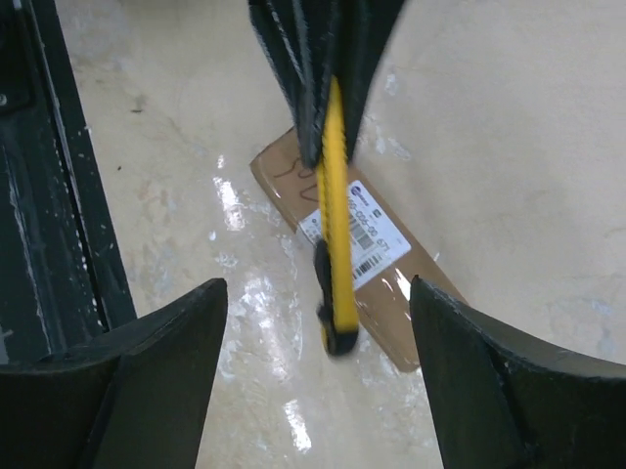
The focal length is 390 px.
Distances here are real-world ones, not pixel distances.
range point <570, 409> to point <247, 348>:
0.37 m.
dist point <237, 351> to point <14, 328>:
0.25 m.
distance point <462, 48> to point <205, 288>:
0.40 m.
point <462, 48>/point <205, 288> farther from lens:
Point <462, 48>.
